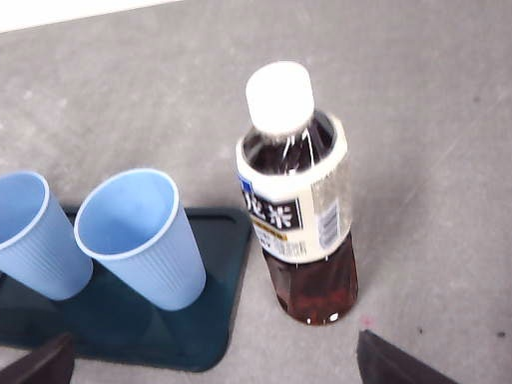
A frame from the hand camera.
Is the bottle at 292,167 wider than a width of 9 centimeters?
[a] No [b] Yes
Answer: a
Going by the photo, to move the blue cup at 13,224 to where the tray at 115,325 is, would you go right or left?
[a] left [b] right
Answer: b
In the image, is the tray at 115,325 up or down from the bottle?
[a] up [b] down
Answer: b
